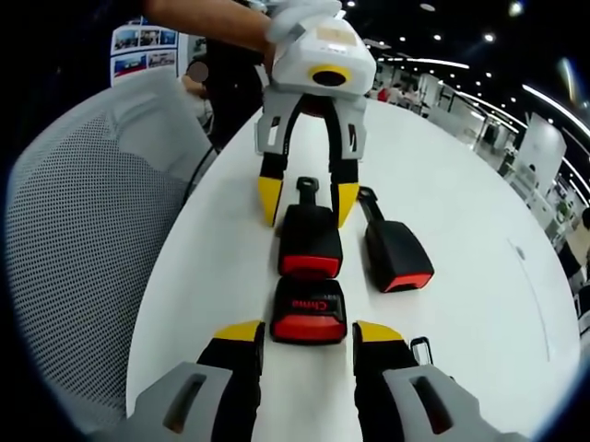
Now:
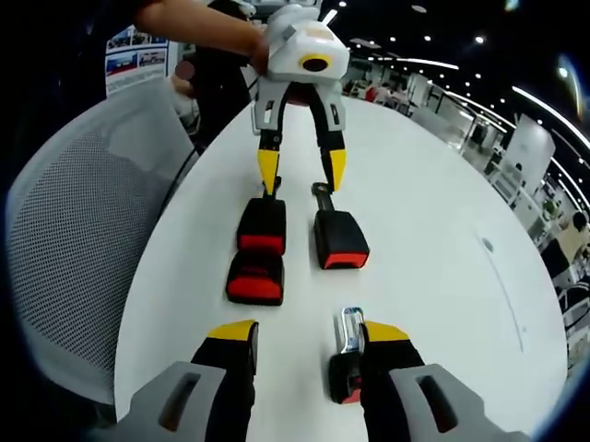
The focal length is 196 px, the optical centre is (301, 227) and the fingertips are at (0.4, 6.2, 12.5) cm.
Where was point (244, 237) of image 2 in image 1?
[288, 258]
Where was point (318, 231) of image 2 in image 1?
[374, 248]
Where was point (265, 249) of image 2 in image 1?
[316, 273]
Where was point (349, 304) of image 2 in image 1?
[414, 333]
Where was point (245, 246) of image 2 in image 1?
[289, 270]
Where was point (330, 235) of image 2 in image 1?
[391, 253]
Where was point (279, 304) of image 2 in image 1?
[340, 341]
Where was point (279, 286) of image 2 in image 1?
[344, 324]
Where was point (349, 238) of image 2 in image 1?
[413, 256]
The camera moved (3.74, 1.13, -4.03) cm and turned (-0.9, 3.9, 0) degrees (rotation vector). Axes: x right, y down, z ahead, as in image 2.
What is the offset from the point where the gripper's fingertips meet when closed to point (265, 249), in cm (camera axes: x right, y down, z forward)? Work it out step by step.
In image 1: (316, 273)
Lens distortion: small
Without the rotation = (316, 273) rotated by (0.9, -3.9, 0) degrees = (303, 270)
Disparity in x = 303 - 265 = 38 px
Pixels from centre = 303 - 301 = 2 px
Depth = (focal length * move right - pixels from centre * move ahead) / disparity = (196 * 3.74 - 2 * (-4.03)) / 38 = (733.04 - (-8.06)) / 38 = 741.1 / 38 = 19.5 cm
Right of the camera = (x - centre x) * depth / focal length = (265 - 301) * 19.5 / 196 = -3.6 cm
Down from the camera = (y - centre y) * depth / focal length = (249 - 227) * 19.5 / 196 = 2.2 cm
Offset = (right, down, depth) - fingertips = (-3.6, 2.2, 19.5) - (0.4, 6.2, 12.5) = (-4.0, -4.0, 7.0) cm
Is that point where the fingertips would close? no
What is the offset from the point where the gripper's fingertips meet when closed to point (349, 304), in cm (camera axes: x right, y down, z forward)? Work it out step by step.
In image 1: (414, 333)
Lens distortion: too large to triangulate
Estimated depth ~ 18.0 cm
Right of the camera ~ 4.7 cm
Down from the camera ~ 7.6 cm
Offset = (right, down, depth) - fingertips = (4.7, 7.6, 18.0) - (0.4, 6.2, 12.5) = (4.3, 1.4, 5.5) cm
Is that point where the fingertips would close? no
